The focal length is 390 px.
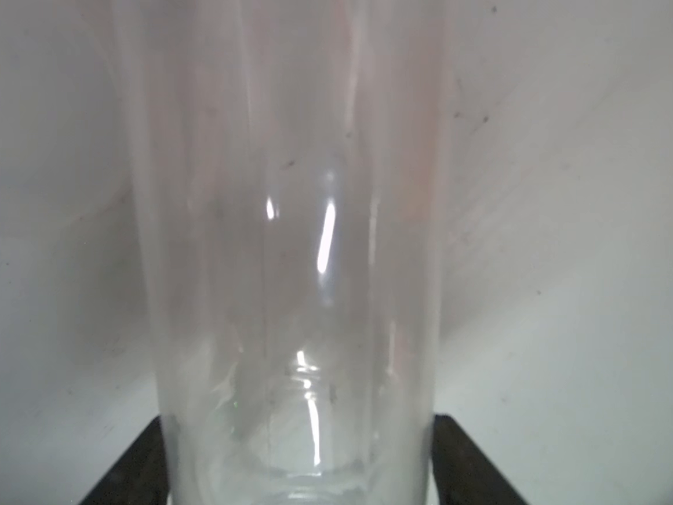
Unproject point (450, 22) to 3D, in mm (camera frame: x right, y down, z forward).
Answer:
(27, -52, 92)

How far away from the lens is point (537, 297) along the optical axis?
4.56 inches

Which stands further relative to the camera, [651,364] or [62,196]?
[651,364]

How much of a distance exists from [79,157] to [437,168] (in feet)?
0.31

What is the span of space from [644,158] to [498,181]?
0.04 m

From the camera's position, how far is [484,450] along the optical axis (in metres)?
0.13

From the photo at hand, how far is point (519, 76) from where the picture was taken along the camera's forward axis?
0.10m

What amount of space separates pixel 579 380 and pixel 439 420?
0.06 metres

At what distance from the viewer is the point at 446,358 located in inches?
4.73

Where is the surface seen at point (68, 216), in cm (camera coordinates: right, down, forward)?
(-7.3, -0.9, 9.9)

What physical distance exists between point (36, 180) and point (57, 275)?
0.03 metres

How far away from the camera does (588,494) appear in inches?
5.41

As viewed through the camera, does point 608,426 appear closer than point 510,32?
No

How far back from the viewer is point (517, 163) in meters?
0.10

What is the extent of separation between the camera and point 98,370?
11.4cm

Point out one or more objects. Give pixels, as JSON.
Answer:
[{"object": "tube", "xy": [283, 170]}]

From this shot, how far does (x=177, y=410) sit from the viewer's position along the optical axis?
4.60 inches
